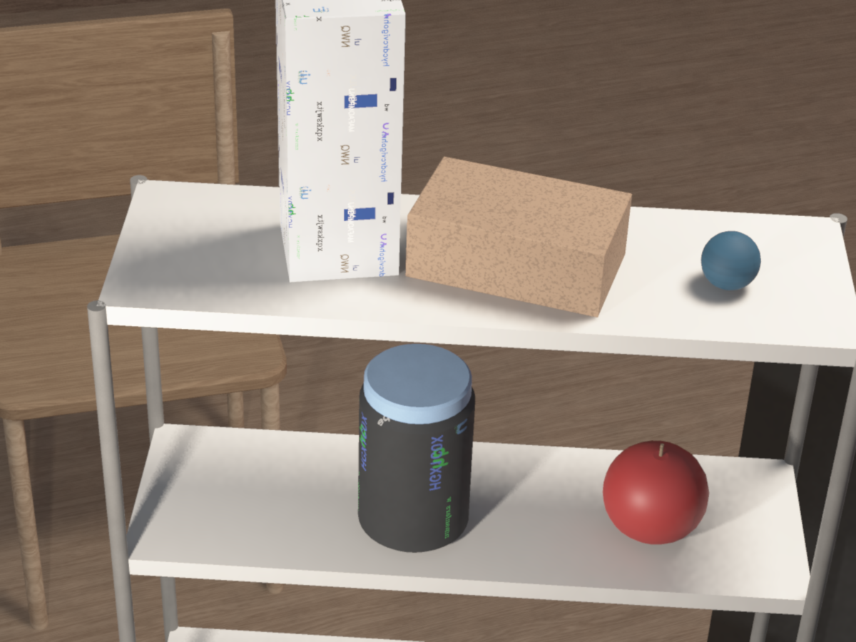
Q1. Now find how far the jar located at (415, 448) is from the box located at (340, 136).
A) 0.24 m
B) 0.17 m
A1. A)

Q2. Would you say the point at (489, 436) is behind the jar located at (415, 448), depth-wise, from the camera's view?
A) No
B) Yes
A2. B)

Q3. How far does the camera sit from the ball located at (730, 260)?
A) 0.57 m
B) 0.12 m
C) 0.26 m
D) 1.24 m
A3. D)

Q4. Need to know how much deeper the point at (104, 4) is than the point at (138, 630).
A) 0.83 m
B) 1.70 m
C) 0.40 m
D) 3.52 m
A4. B)

